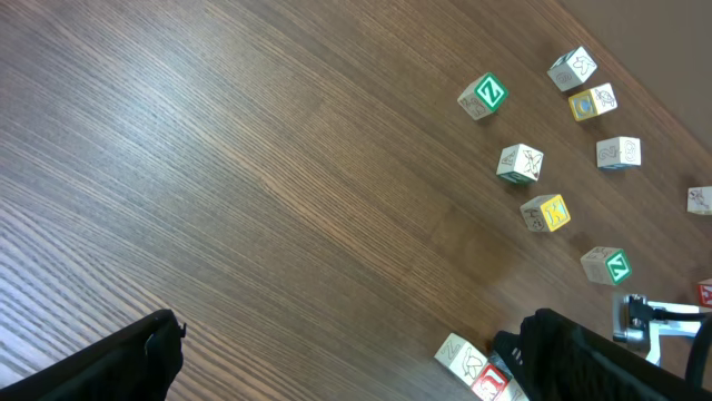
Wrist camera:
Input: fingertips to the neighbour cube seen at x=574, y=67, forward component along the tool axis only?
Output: 13.3 inches
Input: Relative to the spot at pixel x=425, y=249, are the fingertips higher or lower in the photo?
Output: lower
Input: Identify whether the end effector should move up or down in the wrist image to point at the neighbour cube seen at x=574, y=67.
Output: up
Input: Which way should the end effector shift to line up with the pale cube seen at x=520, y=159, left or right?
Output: right
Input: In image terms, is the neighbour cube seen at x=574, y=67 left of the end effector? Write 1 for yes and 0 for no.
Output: 0
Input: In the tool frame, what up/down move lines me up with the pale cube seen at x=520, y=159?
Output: down 1.9 inches
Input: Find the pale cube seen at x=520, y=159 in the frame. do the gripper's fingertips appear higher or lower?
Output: lower
